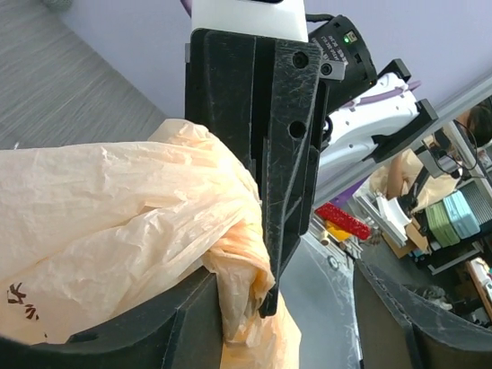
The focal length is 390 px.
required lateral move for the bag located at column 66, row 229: left
